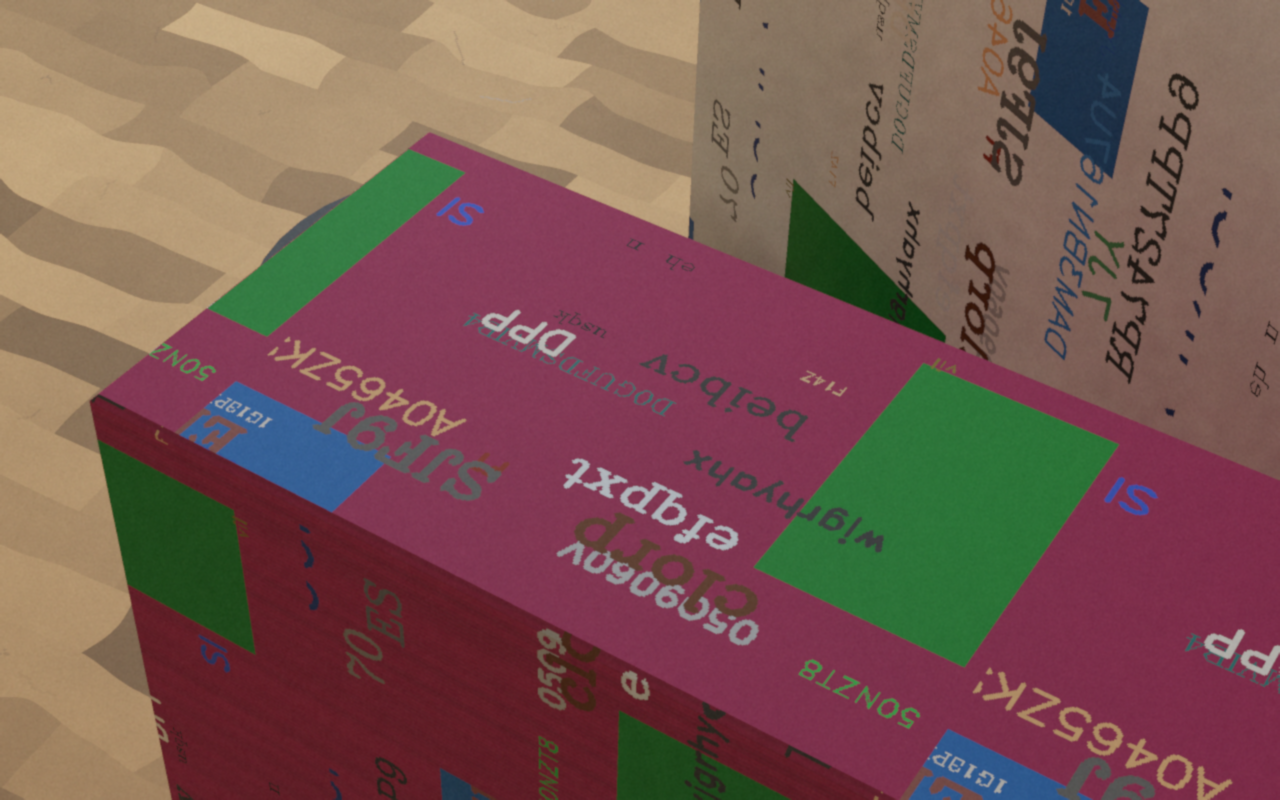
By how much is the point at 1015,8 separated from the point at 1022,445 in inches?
4.65

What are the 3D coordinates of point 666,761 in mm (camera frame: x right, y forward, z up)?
(3, 202, -35)

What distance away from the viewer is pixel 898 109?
0.358m

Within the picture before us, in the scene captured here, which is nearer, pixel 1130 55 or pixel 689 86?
pixel 1130 55

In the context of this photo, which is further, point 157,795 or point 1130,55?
point 157,795

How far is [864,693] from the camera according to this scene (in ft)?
0.641

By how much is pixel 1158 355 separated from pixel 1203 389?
0.010m

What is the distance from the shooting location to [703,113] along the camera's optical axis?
42.6 cm

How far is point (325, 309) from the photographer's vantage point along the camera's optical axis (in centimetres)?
23.4

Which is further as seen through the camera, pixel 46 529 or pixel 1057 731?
pixel 46 529

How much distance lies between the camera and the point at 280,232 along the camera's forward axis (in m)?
0.542

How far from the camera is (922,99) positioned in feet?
1.148

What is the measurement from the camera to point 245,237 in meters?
0.541

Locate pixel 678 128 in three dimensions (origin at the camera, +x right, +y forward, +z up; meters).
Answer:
(0.011, 0.581, 0.075)

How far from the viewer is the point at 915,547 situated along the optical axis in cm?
20.9

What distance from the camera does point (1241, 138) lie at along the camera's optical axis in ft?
0.923

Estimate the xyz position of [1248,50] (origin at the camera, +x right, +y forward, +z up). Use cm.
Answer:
(7.9, 27.5, 4.6)

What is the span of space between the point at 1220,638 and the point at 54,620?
0.989ft

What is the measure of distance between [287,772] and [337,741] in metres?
0.015

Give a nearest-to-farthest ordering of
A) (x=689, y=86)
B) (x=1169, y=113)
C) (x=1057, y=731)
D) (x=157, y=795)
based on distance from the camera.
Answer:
(x=1057, y=731) → (x=1169, y=113) → (x=157, y=795) → (x=689, y=86)

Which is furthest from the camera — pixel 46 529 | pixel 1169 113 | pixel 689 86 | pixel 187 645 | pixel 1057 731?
pixel 689 86

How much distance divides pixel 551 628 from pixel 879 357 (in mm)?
53

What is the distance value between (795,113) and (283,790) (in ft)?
0.612
